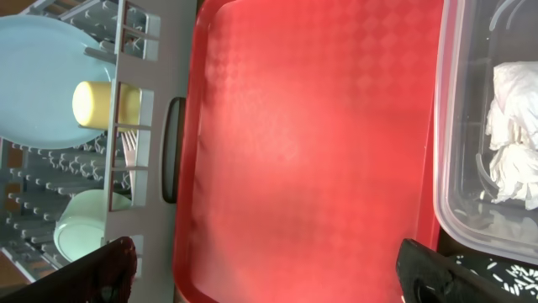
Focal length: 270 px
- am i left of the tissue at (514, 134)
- Yes.
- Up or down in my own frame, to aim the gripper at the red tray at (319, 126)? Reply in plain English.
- It's down in the gripper's frame.
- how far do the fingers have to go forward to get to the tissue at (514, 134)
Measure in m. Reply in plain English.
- Estimated 0.09 m.
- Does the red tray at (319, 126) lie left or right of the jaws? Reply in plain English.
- Right, as far as I can tell.
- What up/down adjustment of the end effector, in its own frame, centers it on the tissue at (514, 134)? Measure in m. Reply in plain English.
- I'd say 0.01 m up.
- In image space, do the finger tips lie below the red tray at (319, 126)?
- Yes.
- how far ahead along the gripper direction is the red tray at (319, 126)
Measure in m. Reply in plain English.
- Looks like 0.19 m.
